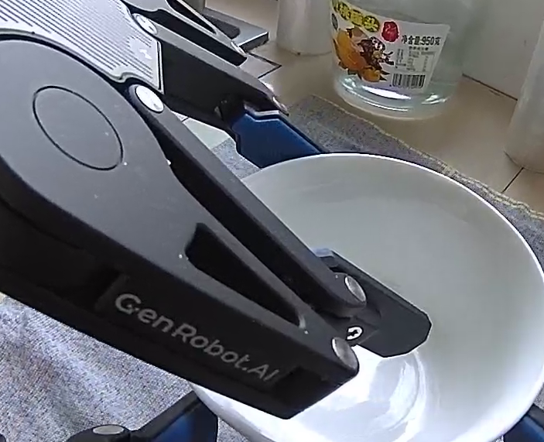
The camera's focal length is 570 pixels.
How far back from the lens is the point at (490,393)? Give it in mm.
Approx. 139 mm.
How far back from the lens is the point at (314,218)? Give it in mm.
Approx. 182 mm.
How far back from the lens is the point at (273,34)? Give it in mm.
Approx. 495 mm.
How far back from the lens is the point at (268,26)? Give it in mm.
Approx. 506 mm.
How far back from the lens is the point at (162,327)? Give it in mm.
Approx. 86 mm.
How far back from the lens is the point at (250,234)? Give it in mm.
Approx. 109 mm.
